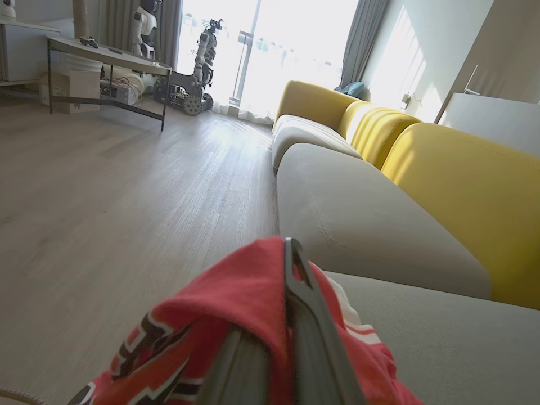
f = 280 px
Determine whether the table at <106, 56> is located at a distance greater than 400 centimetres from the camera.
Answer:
nope
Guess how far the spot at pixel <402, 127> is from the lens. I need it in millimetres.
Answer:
Approximately 1771 millimetres.
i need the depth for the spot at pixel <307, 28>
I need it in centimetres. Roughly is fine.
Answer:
It's roughly 363 centimetres from the lens.
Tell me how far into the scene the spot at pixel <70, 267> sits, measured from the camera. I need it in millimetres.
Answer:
About 853 millimetres.
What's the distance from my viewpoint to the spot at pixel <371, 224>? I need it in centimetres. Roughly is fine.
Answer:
Approximately 80 centimetres.
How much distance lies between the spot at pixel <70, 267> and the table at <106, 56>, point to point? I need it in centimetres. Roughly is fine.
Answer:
I get 155 centimetres.
